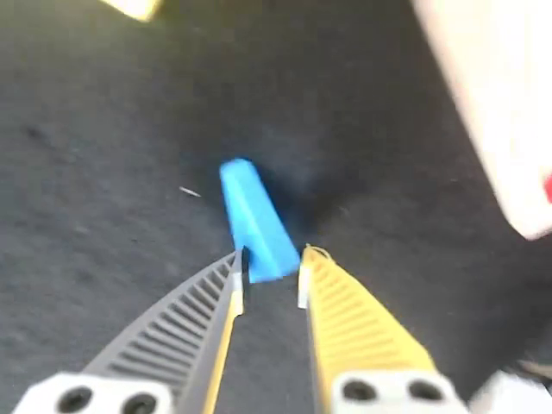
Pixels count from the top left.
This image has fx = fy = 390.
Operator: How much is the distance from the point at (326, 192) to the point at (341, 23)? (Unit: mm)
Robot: Estimated: 49 millimetres.
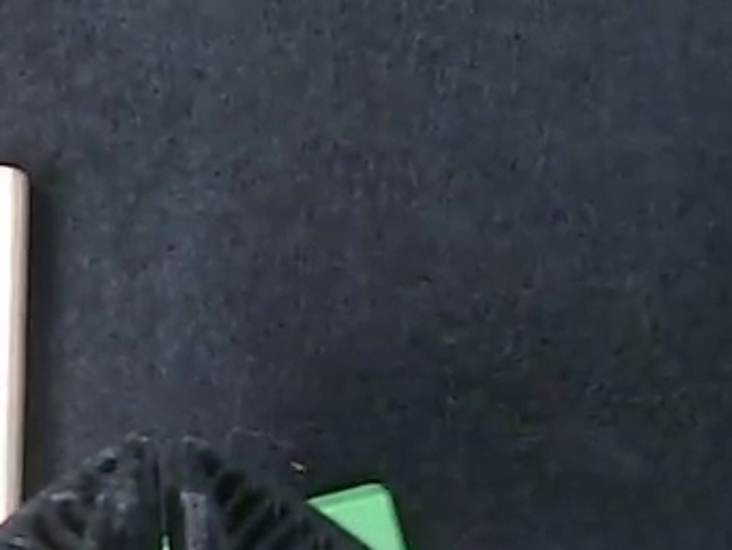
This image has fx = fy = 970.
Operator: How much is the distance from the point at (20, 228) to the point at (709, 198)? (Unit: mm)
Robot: Estimated: 107 millimetres.
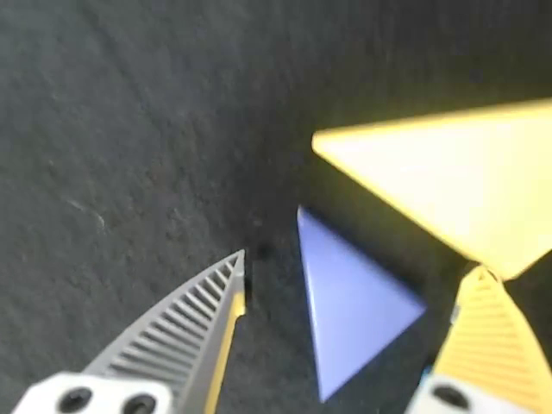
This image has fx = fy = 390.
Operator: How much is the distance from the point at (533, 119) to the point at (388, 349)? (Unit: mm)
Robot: Estimated: 76 millimetres.
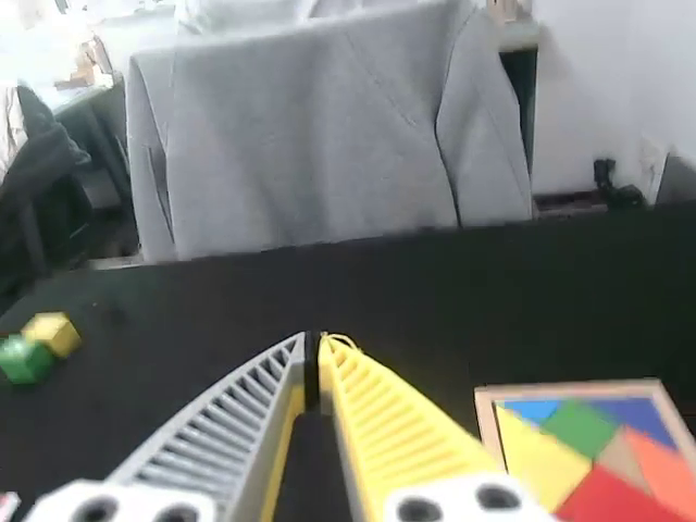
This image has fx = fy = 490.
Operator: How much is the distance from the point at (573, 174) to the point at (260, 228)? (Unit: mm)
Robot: Estimated: 1491 millimetres.
